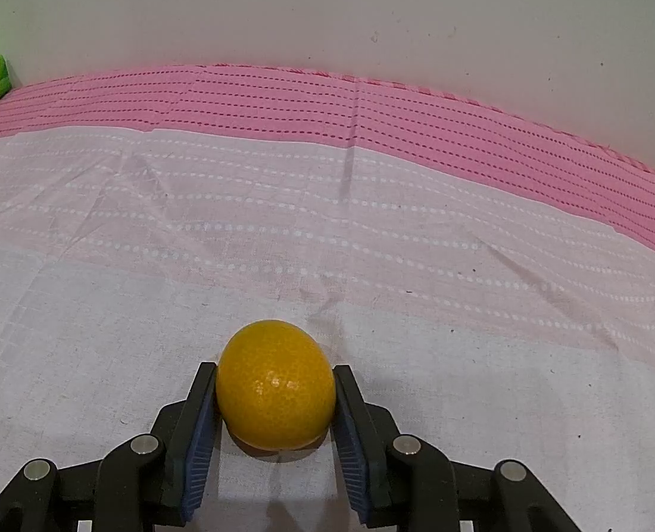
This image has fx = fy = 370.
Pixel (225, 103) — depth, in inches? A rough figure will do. 11 in
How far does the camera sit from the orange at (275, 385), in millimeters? 93 mm
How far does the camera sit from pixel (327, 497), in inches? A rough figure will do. 4 in
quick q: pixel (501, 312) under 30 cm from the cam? yes
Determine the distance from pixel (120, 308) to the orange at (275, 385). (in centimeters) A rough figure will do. 8 cm
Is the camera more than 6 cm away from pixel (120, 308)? yes
